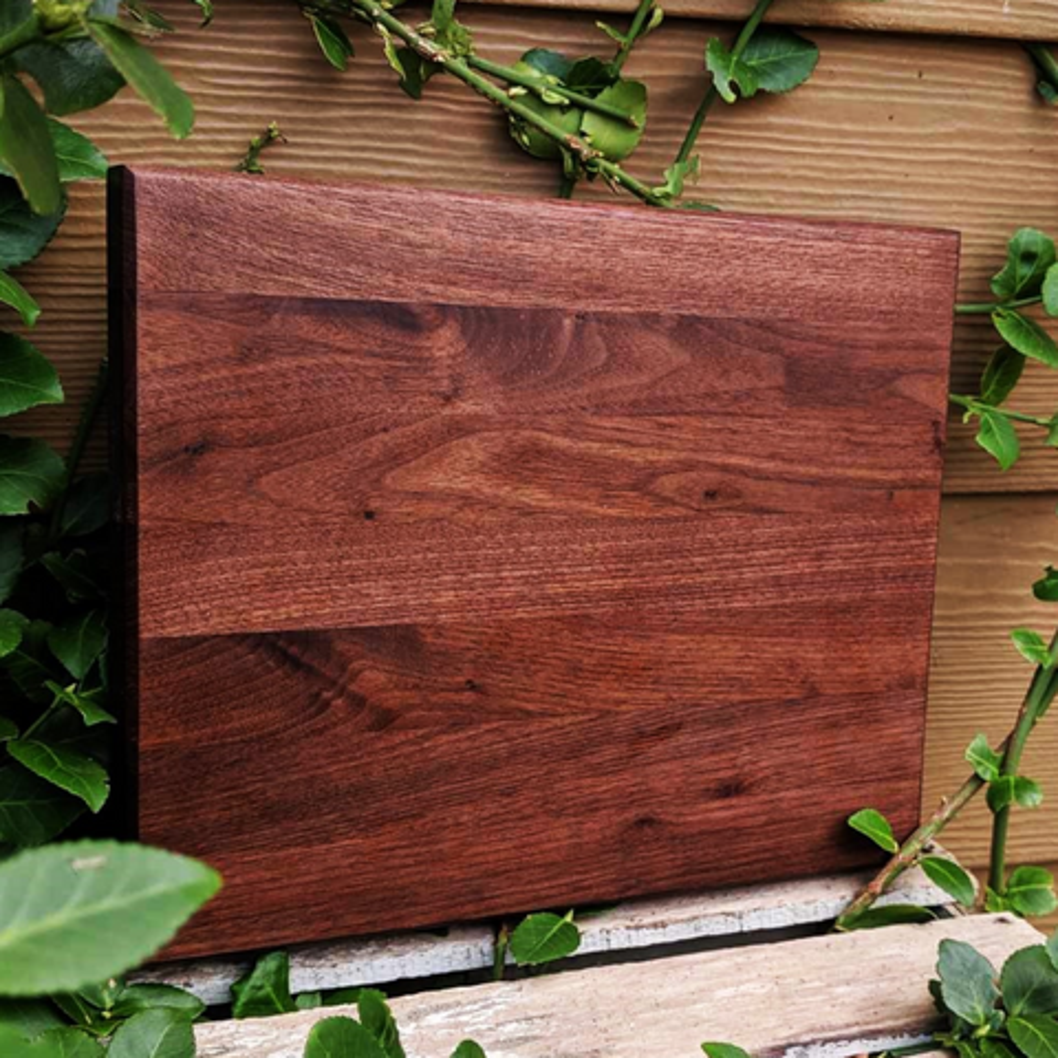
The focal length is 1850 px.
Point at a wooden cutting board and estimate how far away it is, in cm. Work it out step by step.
Pixel: (514, 547)
Endpoints: (131, 560), (931, 527)
Size in the image = √((931 − 131)² + (560 − 527)²) = 801 px
Actual size ≈ 37.0 cm
Distance from the camera = focal length × actual size / size in the image = 1850 × 37.0 / 801 = 85.5 cm
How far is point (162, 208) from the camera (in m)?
0.783
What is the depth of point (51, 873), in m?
0.422
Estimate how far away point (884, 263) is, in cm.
92.3
